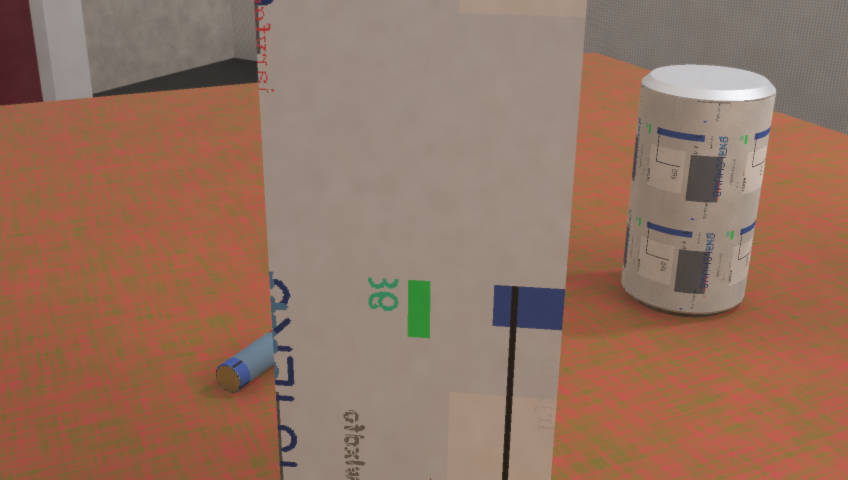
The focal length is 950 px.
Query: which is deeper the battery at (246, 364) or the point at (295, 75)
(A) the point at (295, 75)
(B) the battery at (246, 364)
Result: (B)
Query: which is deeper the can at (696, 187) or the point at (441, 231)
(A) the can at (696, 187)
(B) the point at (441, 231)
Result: (A)
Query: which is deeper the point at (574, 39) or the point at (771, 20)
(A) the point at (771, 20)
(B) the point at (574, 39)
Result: (A)
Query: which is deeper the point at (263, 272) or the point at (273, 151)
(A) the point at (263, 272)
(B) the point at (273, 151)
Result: (A)
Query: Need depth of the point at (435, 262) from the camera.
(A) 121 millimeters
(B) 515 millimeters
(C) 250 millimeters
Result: (C)
